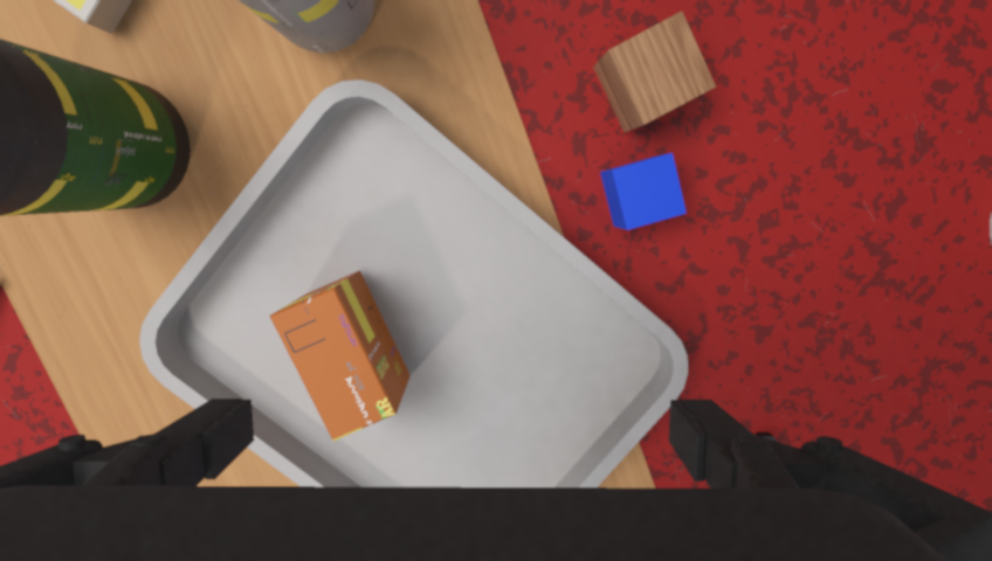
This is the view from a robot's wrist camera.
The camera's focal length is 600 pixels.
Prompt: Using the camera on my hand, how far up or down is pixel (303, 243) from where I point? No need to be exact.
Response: Estimate: 0.03 m up.

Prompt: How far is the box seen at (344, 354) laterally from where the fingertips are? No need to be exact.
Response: It's 0.06 m left.

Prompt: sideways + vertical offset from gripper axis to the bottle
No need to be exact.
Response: Move 0.15 m left and 0.08 m up.

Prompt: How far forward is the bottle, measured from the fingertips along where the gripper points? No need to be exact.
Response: That'd be 0.08 m.

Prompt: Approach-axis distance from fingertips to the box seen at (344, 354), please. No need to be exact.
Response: 0.11 m ahead.

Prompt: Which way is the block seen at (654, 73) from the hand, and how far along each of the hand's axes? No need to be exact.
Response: 0.08 m right, 0.11 m up and 0.14 m forward from the fingertips.

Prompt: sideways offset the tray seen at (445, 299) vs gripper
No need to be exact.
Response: 0.02 m left, more or less.

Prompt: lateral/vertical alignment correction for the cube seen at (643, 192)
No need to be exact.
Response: Needs 0.08 m right and 0.06 m up to point at the cube seen at (643, 192).

